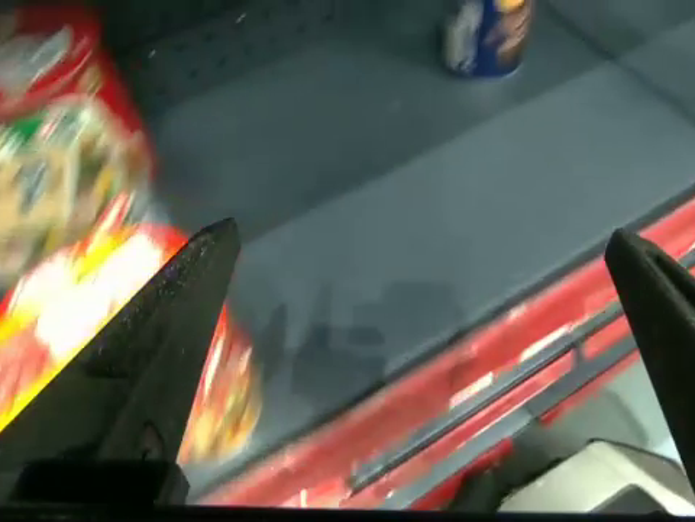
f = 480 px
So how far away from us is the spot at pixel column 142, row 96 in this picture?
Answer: 38.1 centimetres
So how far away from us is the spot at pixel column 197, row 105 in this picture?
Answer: 37.8 centimetres
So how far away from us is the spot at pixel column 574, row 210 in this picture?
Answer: 30.1 centimetres
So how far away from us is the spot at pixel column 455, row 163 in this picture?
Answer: 32.8 centimetres
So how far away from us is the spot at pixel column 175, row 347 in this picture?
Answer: 9.3 centimetres
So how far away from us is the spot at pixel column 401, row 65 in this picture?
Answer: 38.1 centimetres
